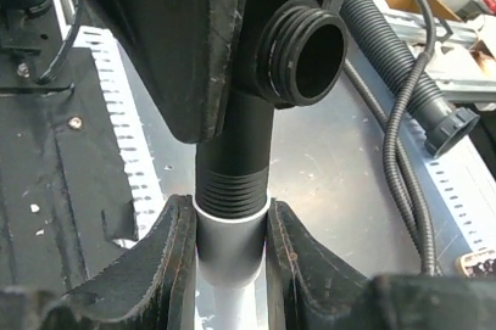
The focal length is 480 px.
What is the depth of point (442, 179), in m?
0.553
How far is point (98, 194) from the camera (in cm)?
33.6
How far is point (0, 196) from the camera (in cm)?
30.5
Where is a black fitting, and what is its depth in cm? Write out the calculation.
Pixel: (283, 78)
Edge pixels: (283, 104), (317, 4)
Size in the image = sqrt((317 - 283)^2 + (104 - 4)^2) = 106 px
True size ≈ 2.2 cm
Distance = focal length * true size / size in the image = 480 * 2.2 / 106 = 10.0 cm
